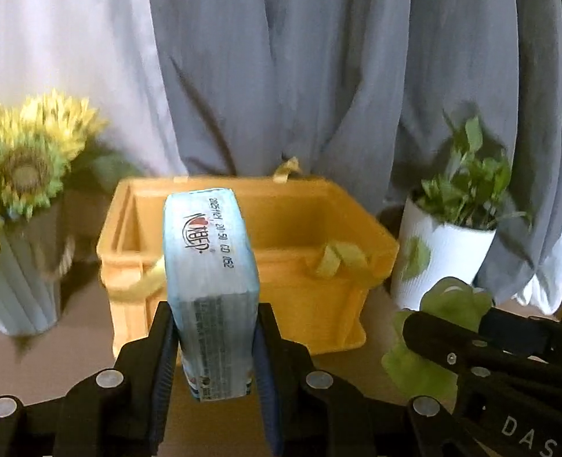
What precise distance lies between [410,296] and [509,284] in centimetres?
20.8

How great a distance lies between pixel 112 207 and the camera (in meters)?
0.341

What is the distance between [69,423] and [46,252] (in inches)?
12.10

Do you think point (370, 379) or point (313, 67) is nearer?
point (370, 379)

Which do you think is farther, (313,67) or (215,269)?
(313,67)

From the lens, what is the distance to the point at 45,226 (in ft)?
0.936

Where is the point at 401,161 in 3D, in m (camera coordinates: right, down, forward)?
(0.204, -0.109, 0.568)

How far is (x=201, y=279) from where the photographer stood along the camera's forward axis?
0.317ft

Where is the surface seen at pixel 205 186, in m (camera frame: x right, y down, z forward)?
(-0.094, -0.054, 0.441)

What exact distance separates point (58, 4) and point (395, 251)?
462mm

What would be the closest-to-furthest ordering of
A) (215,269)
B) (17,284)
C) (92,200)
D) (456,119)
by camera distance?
(215,269) → (17,284) → (92,200) → (456,119)

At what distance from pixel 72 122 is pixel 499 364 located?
1.244 ft

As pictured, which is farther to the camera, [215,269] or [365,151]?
[365,151]

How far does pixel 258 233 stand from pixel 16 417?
1.428 feet

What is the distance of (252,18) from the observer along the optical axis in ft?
1.160

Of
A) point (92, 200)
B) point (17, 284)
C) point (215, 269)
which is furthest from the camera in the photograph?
point (92, 200)

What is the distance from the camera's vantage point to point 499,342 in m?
0.150

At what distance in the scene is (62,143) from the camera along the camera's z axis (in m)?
0.270

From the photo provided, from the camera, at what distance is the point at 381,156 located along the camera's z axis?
1.554 feet

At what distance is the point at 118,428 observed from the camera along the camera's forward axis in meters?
0.061

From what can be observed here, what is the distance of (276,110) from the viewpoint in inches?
17.25

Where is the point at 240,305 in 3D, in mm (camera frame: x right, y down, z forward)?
(-11, 21, 98)

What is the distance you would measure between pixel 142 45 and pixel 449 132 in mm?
457
